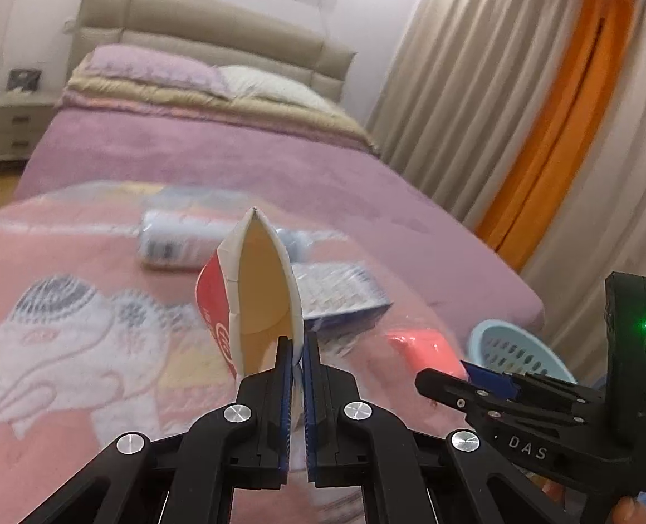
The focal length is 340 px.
From where the camera stands, is the surface at (352, 341) or the bed at (243, 170) closer? Use a full sentence.
Of the surface at (352, 341) and the bed at (243, 170), the lower depth value goes to the surface at (352, 341).
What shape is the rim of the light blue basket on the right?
Rounded, like an oval
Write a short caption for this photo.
A robotic gripper holds a red and white paper container in a bedroom.
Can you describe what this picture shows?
Black gripper jaws close on a paper container above a pink elephant-patterned blanket with a few small items on it, with a bed and curtains behind.
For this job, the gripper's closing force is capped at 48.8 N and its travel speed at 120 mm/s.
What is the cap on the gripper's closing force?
The closing force is capped at 48.8 N.
